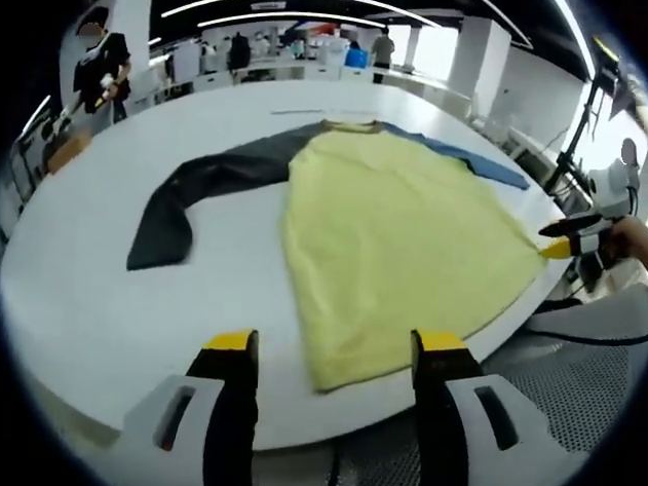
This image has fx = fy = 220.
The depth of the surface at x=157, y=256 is 18.2 centimeters.
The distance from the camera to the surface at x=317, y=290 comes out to 17.2 centimeters.
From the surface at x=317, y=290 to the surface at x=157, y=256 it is 17.4 centimeters.
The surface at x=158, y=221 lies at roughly 20.7 centimeters from the camera.
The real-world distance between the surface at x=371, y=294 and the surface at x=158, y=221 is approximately 25.0 centimeters.
